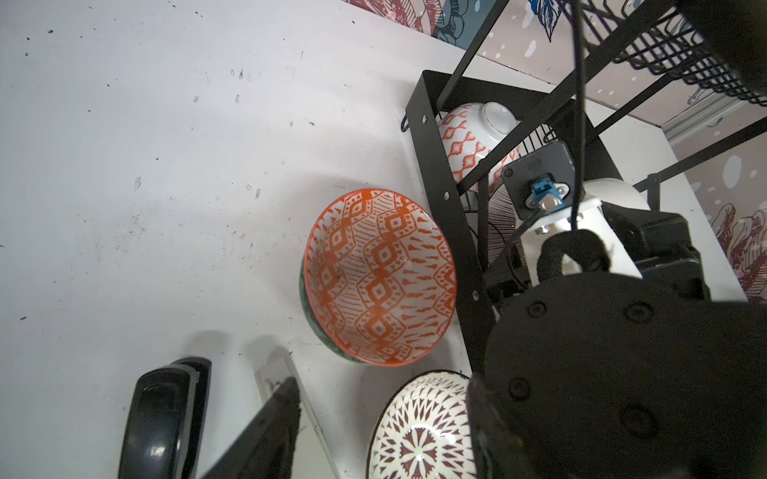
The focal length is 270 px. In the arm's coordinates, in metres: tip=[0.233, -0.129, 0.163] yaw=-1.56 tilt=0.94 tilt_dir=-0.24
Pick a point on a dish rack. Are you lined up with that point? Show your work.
Dish rack: pixel (643, 32)
Spot straight below the gripper: (319, 377)
Offset right in the picture ≈ 0.114 m
Offset up in the picture ≈ 0.145 m
Picture right, in the arm's axes = (cos(yaw), sin(yaw)) = (cos(-1.56), sin(-1.56)) = (0.011, -1.000)
Picture up, in the arm's axes = (-sin(yaw), cos(yaw)) = (1.000, 0.011)
Move = offset right × picture right + offset up × picture up = 0.114 × (0.011, -1.000) + 0.145 × (1.000, 0.011) = (0.146, -0.112) m
New position = tip + move = (0.233, -0.129) + (0.146, -0.112) = (0.379, -0.241) m
Length of the move = √(0.146² + (-0.112)²) = 0.184 m
Lined up (within 0.02 m)? 0.184 ≥ 0.02, so no
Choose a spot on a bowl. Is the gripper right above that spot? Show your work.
Bowl: pixel (379, 268)
Spot straight below the gripper: (319, 377)
Offset right in the picture ≈ 0.039 m
Offset up in the picture ≈ 0.081 m
Picture right, in the arm's axes = (cos(yaw), sin(yaw)) = (cos(-1.56), sin(-1.56)) = (0.011, -1.000)
Picture up, in the arm's axes = (-sin(yaw), cos(yaw)) = (1.000, 0.011)
Move = offset right × picture right + offset up × picture up = 0.039 × (0.011, -1.000) + 0.081 × (1.000, 0.011) = (0.081, -0.038) m
New position = tip + move = (0.233, -0.129) + (0.081, -0.038) = (0.314, -0.167) m
Length of the move = √(0.081² + (-0.038)²) = 0.089 m
Lined up (within 0.02 m)? 0.089 ≥ 0.02, so no
